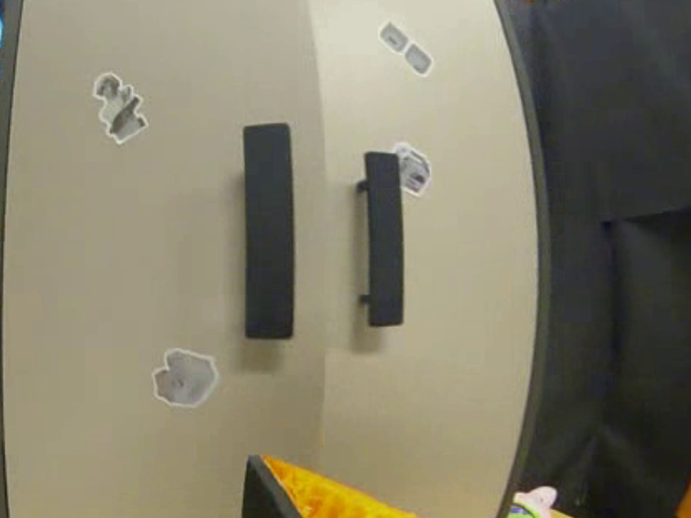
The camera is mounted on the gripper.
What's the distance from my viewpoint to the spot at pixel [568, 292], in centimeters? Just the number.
103.5
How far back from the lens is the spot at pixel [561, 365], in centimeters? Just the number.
101.9
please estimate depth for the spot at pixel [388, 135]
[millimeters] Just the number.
413
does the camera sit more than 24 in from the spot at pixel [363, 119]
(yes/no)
no
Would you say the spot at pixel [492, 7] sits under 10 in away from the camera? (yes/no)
no
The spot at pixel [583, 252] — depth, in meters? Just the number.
1.058
